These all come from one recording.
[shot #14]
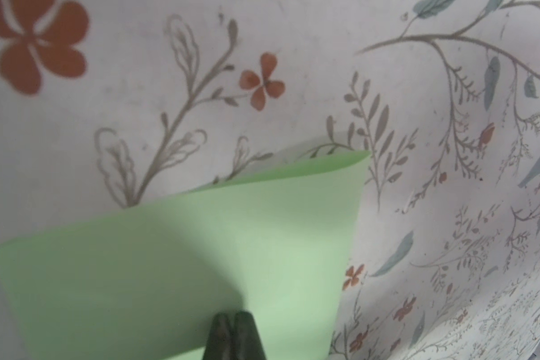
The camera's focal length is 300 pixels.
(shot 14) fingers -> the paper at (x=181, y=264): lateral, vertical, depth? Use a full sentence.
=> Using the gripper's own axes, the move from the fingertips to the paper at (x=181, y=264) is 0.5 inches to the left, 1.2 inches up and 0.1 inches back.
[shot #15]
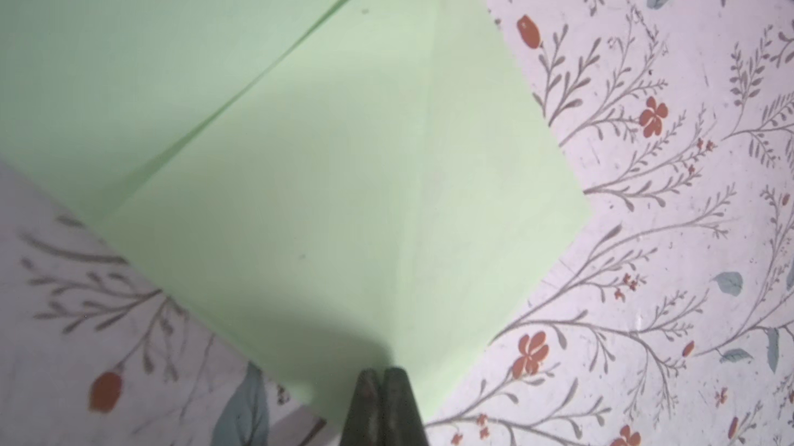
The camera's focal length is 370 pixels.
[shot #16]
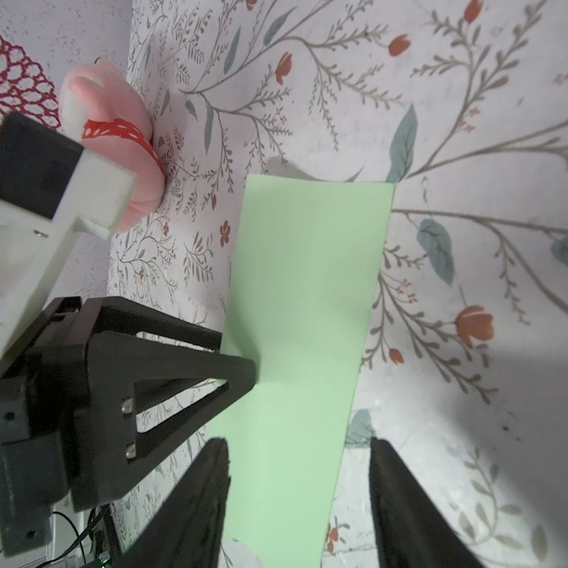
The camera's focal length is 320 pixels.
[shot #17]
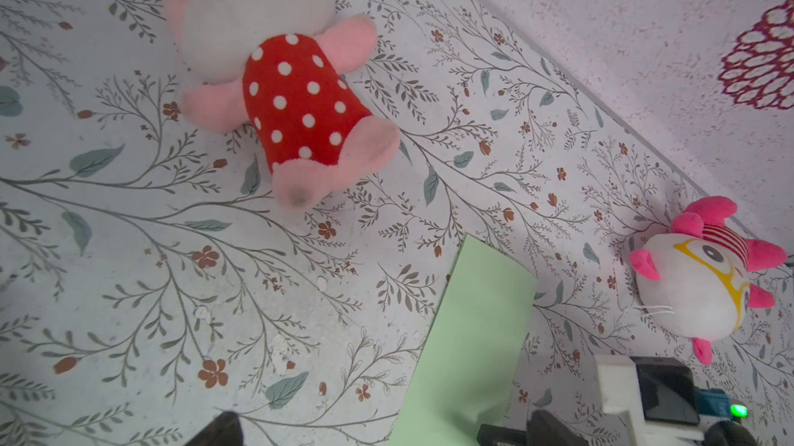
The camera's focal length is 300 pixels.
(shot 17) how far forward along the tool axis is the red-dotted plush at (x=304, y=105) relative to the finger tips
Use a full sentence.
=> The remaining forward travel before the fingers are even with the red-dotted plush at (x=304, y=105) is 6.0 inches.
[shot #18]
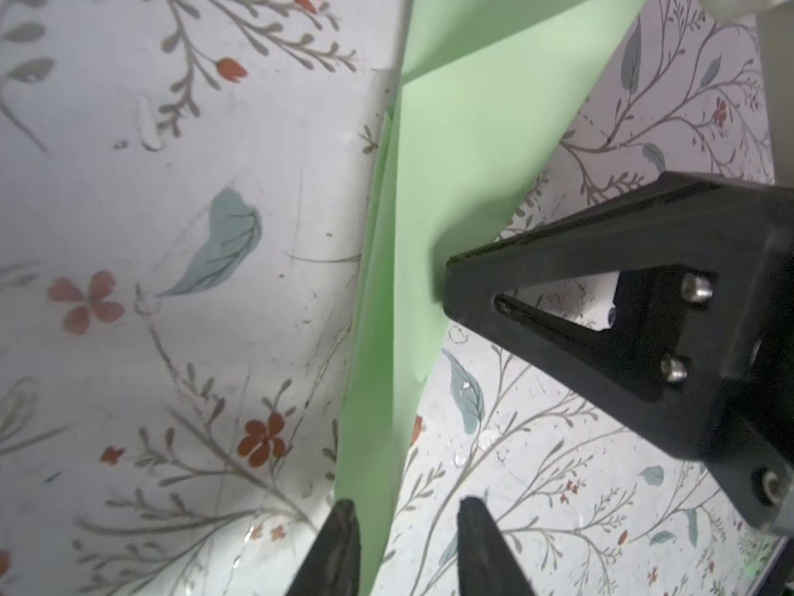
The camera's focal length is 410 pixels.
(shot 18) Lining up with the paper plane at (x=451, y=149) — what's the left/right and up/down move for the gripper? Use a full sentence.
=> Getting the TCP in line with the paper plane at (x=451, y=149) takes 0.5 inches to the right and 2.6 inches up.
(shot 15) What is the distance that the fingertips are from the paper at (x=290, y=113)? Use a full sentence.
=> The straight-line distance between the gripper tips and the paper at (x=290, y=113) is 2.7 inches.
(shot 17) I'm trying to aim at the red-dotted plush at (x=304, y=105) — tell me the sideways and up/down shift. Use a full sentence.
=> Lining the jaws up with the red-dotted plush at (x=304, y=105) requires a translation of 2.0 inches to the left and 3.2 inches up.
